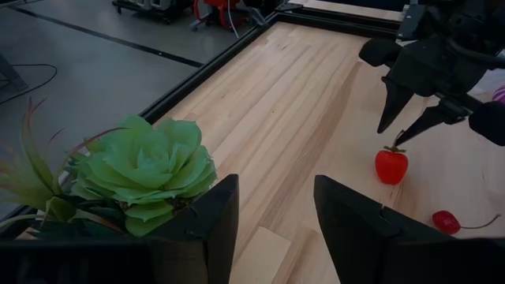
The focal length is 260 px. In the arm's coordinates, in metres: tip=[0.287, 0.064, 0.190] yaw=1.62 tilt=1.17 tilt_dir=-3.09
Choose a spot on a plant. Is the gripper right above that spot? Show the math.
Plant: at (142, 170)
Spot straight below the gripper: below the picture
Offset right in the picture ≈ -0.086 m
Offset up in the picture ≈ 0.046 m
Picture right, in the arm's axes = (cos(yaw), sin(yaw)) = (cos(1.62), sin(1.62)) = (-0.049, 0.999)
Picture up, in the arm's axes = (-sin(yaw), cos(yaw)) = (-0.999, -0.049)
Move = offset right · picture right + offset up · picture up = -0.086 · (-0.049, 0.999) + 0.046 · (-0.999, -0.049) = (-0.042, -0.088) m
New position = tip + move = (0.287, 0.064) + (-0.042, -0.088) = (0.245, -0.024) m
Length of the move = √((-0.042)² + (-0.088)²) = 0.098 m
Lined up (within 0.02 m)? 0.098 ≥ 0.02, so no
